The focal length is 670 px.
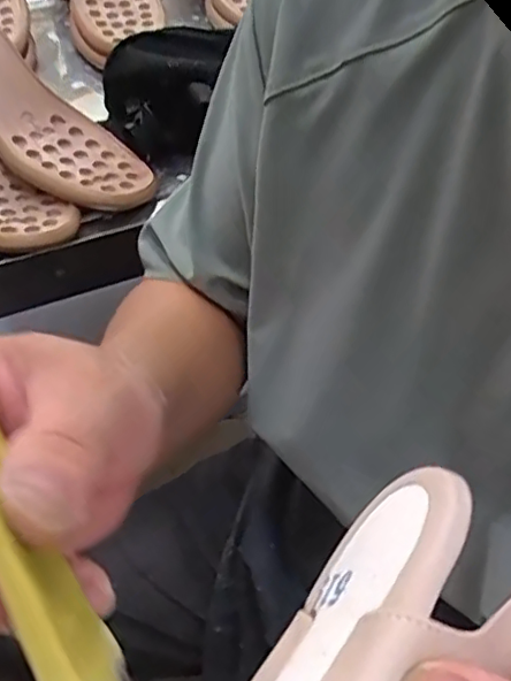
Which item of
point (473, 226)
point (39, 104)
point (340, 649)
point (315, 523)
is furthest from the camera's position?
point (39, 104)

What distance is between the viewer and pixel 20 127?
52.9 cm

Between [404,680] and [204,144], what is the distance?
29.2cm

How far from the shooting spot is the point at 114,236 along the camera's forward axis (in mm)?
526

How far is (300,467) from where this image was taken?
378 millimetres

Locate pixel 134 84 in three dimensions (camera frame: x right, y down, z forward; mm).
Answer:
(-106, -222, 597)

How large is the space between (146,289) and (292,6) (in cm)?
17.2

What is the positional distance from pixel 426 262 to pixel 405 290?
0.63 inches

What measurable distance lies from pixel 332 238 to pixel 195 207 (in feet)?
0.32

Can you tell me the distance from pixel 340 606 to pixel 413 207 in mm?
167

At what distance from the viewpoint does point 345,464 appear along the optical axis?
1.180 feet

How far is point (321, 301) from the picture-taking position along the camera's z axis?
1.103 feet

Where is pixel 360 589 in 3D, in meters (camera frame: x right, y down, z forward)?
(0.028, 0.067, 0.181)

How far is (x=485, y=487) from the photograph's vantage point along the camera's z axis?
316 millimetres

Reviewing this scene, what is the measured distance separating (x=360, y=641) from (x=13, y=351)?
4.76 inches

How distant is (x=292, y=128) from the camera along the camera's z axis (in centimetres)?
30.8

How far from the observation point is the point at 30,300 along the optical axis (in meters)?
0.52

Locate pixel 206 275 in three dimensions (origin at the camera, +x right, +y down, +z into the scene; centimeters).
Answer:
(-2.8, -3.6, 37.7)

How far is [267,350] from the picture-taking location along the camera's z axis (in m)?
0.38

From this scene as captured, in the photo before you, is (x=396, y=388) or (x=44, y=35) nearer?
(x=396, y=388)

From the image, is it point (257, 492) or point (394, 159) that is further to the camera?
point (257, 492)

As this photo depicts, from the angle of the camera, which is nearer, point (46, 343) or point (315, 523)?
point (46, 343)

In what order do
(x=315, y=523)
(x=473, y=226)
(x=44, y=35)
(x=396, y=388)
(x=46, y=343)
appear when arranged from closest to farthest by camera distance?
(x=46, y=343) → (x=473, y=226) → (x=396, y=388) → (x=315, y=523) → (x=44, y=35)
